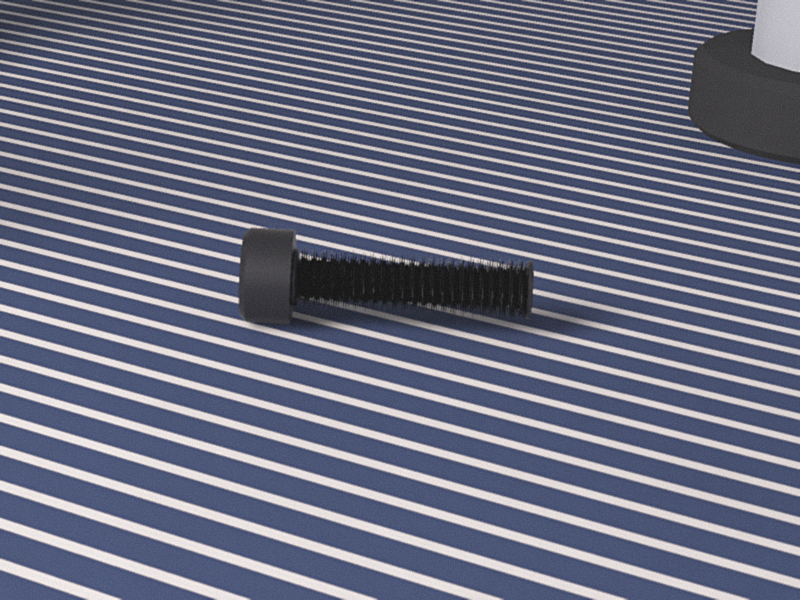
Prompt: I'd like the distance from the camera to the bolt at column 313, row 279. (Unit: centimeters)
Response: approximately 60.0 centimetres

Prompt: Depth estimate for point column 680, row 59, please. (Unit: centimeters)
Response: approximately 97.0 centimetres

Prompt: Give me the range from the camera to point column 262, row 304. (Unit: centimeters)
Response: approximately 59.5 centimetres

